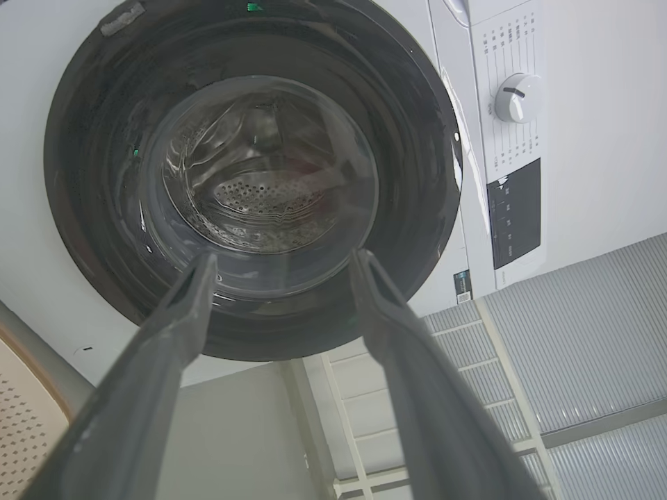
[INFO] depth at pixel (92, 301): 49.3 centimetres
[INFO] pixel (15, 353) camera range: 36.9 centimetres
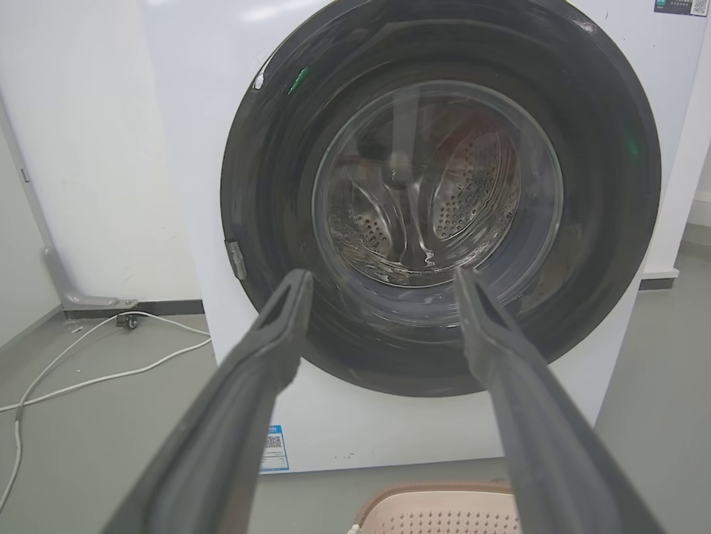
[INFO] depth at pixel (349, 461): 63.8 centimetres
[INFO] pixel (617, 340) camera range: 52.2 centimetres
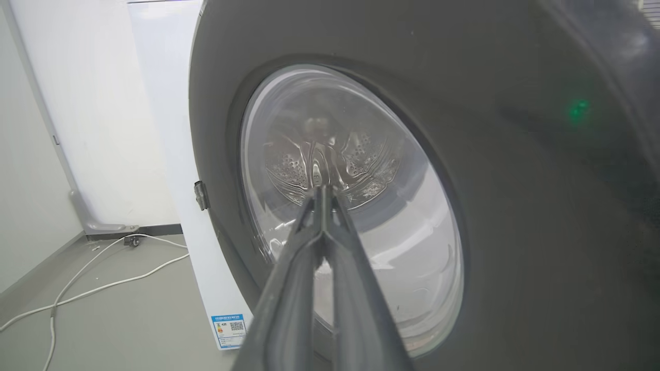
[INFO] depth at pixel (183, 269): 91.4 centimetres
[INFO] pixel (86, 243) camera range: 106.3 centimetres
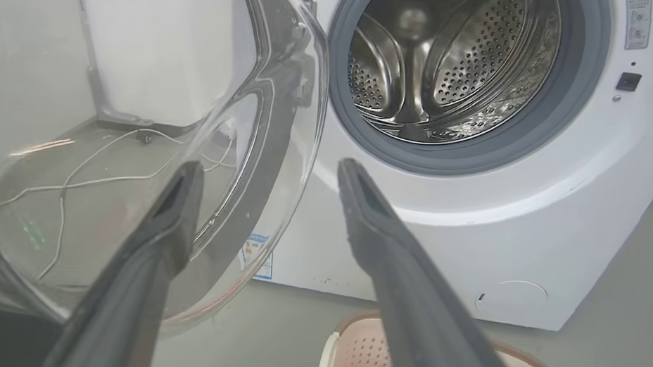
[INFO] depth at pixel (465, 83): 83.6 centimetres
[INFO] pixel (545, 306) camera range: 67.3 centimetres
